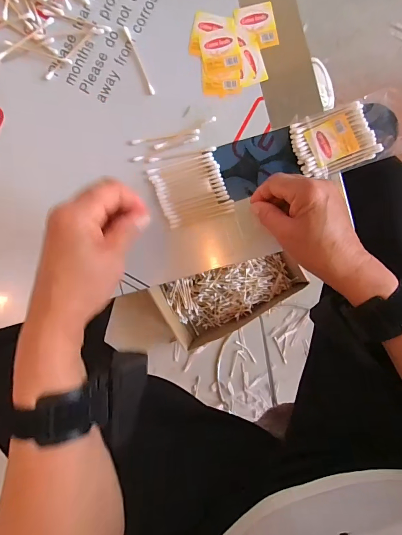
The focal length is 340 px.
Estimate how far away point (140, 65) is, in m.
0.351
